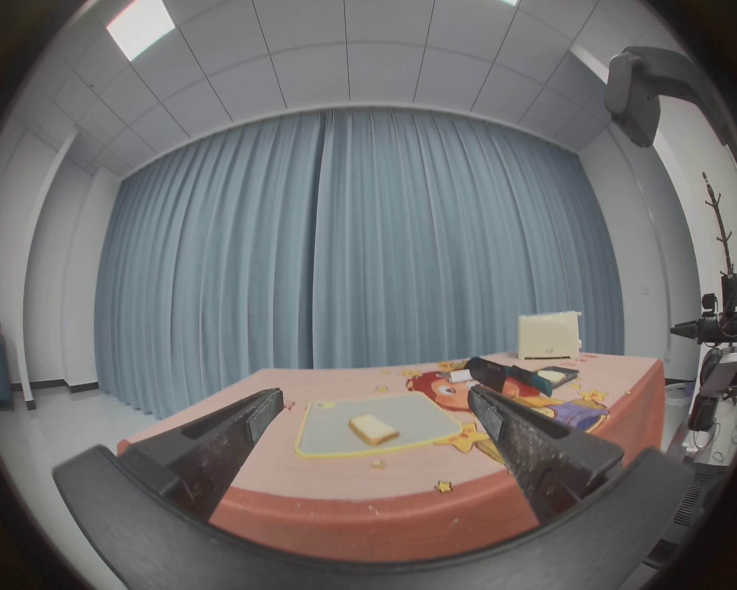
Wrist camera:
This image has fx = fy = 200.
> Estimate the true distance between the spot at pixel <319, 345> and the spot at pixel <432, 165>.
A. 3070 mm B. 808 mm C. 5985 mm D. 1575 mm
D.
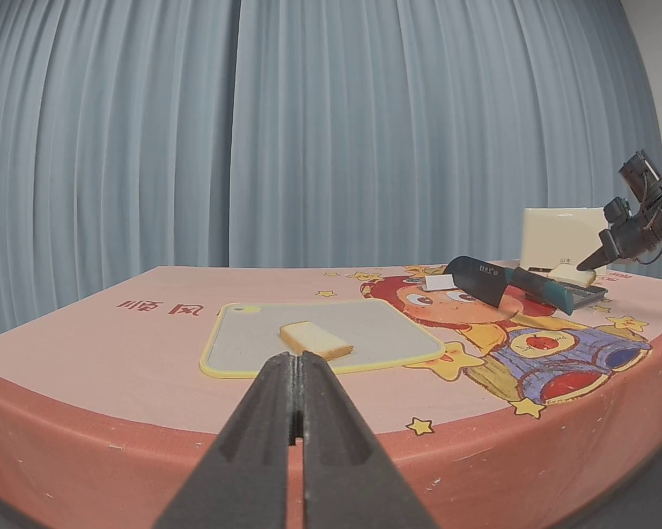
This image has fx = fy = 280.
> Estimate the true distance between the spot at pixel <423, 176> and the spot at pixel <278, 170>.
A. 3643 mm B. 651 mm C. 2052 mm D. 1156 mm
B.
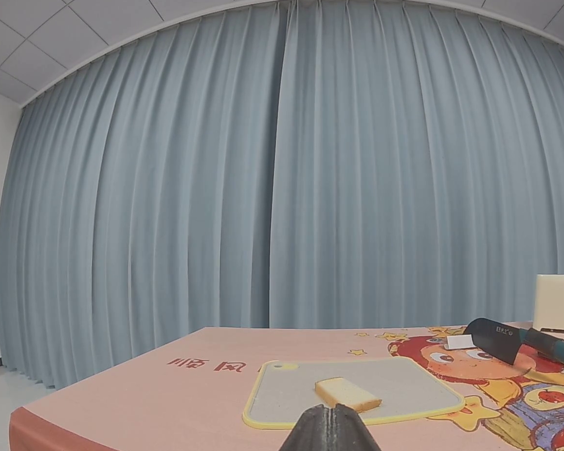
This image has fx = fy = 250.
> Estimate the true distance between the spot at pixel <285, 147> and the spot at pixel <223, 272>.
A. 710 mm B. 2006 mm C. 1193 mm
A.
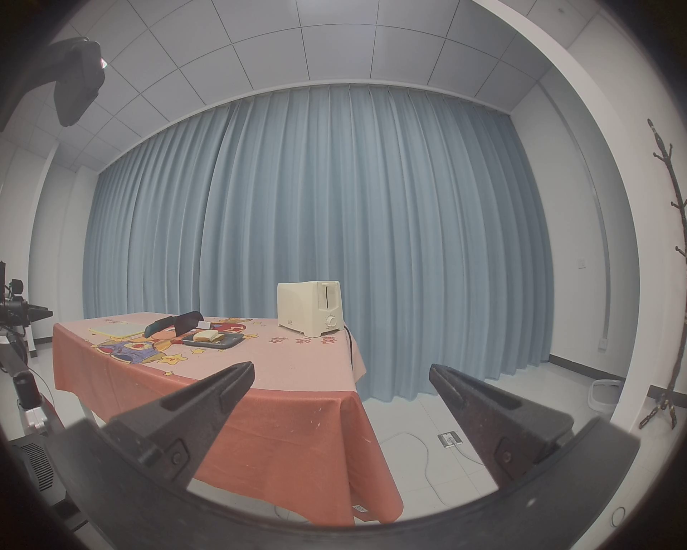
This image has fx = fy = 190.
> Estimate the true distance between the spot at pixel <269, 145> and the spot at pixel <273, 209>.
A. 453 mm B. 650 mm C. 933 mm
B.
